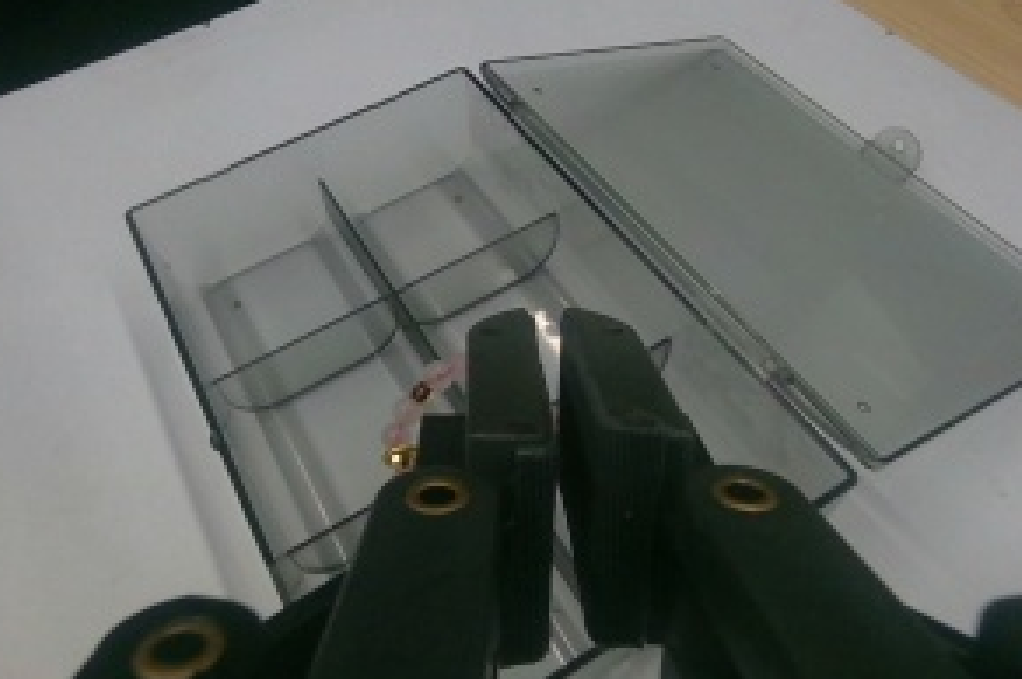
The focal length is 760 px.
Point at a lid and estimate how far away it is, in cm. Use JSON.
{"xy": [880, 306], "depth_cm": 25.0}
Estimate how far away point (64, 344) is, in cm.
27.0
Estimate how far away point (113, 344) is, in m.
0.27
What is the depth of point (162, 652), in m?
0.06
